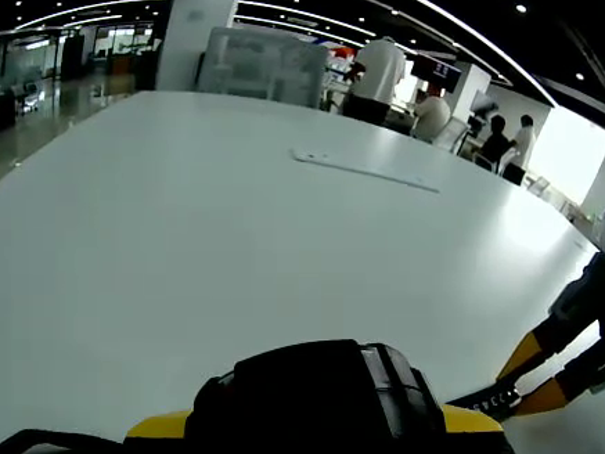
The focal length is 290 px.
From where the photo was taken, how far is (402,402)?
6.7 centimetres

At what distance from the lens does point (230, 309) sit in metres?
0.191

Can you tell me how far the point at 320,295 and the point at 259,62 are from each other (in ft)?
4.111

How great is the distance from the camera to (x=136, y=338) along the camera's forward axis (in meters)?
0.153

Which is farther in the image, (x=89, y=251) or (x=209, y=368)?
(x=89, y=251)

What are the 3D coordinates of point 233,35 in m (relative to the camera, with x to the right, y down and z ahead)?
(-0.328, -0.877, 1.100)

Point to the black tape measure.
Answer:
(317,424)

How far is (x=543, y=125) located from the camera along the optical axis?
14.852 ft

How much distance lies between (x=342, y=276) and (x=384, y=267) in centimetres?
4.9

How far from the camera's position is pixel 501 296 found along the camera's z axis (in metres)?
0.271

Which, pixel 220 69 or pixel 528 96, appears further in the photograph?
pixel 528 96

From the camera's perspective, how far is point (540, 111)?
4.546 meters

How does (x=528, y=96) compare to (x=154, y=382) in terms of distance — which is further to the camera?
(x=528, y=96)

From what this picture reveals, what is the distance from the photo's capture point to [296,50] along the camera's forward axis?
1182 millimetres

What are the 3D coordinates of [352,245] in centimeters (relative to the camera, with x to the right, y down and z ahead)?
(5.0, 1.8, 29.0)

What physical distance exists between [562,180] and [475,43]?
10.959 ft

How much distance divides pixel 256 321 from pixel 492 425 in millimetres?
154

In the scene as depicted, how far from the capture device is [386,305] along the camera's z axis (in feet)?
0.742
